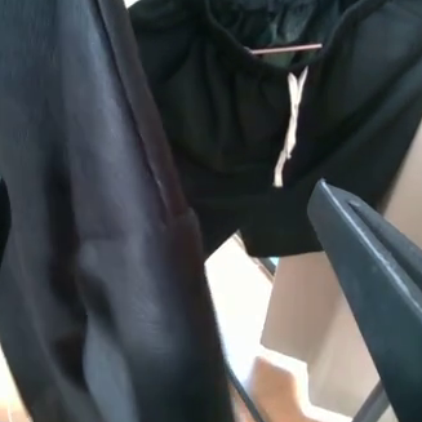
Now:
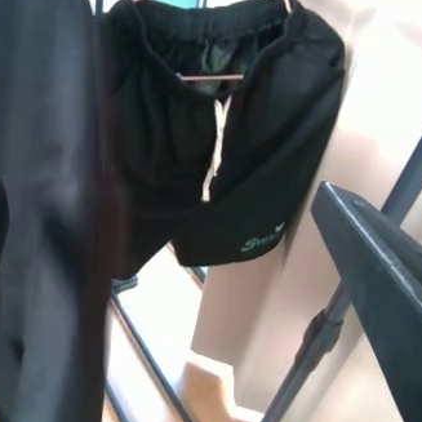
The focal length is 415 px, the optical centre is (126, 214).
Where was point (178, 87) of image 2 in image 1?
[246, 61]
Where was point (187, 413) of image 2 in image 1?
[258, 411]
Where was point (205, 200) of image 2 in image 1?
[278, 185]
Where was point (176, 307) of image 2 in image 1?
[243, 299]
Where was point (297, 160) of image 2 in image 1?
[385, 137]
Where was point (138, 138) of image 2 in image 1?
[203, 121]
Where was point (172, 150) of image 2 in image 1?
[240, 132]
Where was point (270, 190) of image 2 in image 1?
[352, 172]
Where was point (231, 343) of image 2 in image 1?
[305, 339]
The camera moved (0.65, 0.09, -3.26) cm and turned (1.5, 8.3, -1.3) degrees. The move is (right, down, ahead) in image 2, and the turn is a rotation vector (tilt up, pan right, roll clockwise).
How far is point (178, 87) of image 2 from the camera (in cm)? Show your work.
In image 1: (246, 61)
Lens distortion: small
With the camera's turn undone = (246, 61) rotated by (-1.5, -8.3, 1.3) degrees = (185, 80)
Disparity in x = 185 - 178 = 7 px, too small to triangulate
Depth by eye ≈ 55.1 cm
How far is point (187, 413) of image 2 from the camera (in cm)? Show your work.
In image 1: (258, 411)
Lens distortion: small
With the camera's turn undone = (258, 411) rotated by (-1.5, -8.3, 1.3) degrees = (191, 420)
Disparity in y = 420 - 413 = 7 px, too small to triangulate
Depth by eye ≈ 113.4 cm
